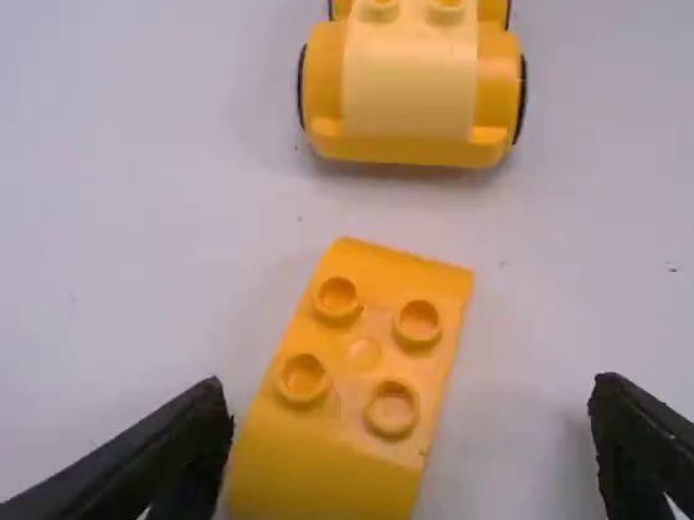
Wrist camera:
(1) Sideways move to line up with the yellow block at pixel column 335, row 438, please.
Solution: Just about 0.5 inches to the left.
